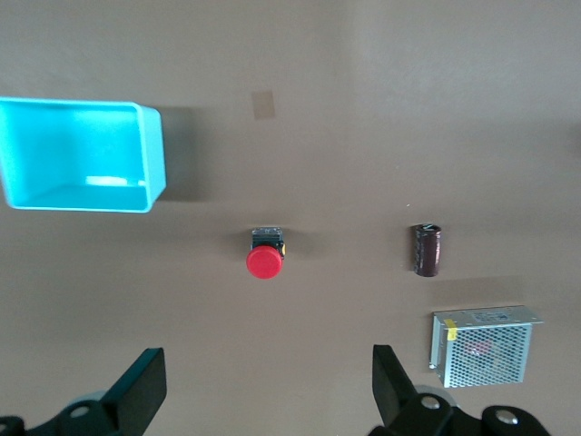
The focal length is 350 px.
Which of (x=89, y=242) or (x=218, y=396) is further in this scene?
(x=218, y=396)

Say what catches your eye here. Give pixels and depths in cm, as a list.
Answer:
- red button [264, 255]: 38.5 cm
- cyan box [82, 154]: 41.5 cm

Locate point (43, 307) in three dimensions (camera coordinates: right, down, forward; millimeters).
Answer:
(-347, 119, 483)

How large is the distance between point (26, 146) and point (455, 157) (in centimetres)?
48.1

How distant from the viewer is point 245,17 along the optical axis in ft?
1.205

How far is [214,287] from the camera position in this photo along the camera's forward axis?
18.71 inches

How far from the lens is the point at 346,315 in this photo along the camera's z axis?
1.611 ft

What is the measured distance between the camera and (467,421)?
0.103 meters

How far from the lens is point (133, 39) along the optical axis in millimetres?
373

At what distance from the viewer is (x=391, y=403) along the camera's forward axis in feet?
0.395

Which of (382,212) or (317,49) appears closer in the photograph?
(317,49)

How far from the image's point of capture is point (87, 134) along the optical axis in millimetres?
407

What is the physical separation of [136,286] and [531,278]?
1.758 feet

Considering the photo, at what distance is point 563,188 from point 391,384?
44.6cm

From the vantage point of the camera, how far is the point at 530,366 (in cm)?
52.4

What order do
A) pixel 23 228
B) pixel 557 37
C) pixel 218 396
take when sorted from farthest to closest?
pixel 218 396
pixel 23 228
pixel 557 37

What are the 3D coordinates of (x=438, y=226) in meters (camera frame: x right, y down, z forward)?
(0.182, 0.006, 0.442)

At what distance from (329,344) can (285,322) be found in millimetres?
74
